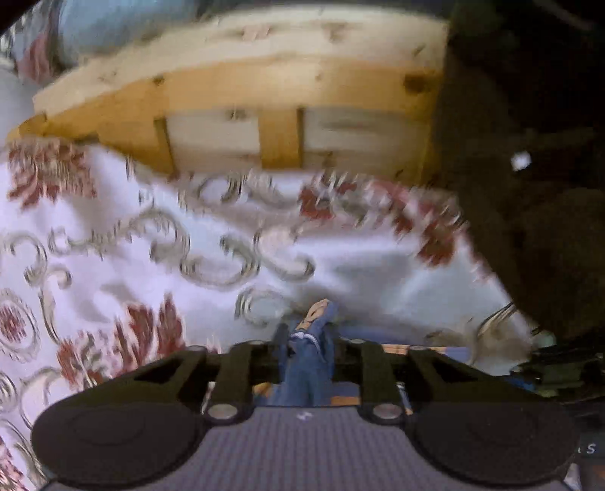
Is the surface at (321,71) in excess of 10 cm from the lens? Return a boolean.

True

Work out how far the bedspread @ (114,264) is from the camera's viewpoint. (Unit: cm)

Around 21.4 cm.

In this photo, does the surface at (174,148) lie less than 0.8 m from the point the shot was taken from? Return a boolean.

True

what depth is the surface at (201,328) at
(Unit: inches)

6.8 in from the camera.

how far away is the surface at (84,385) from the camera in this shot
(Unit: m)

0.156 m, roughly.

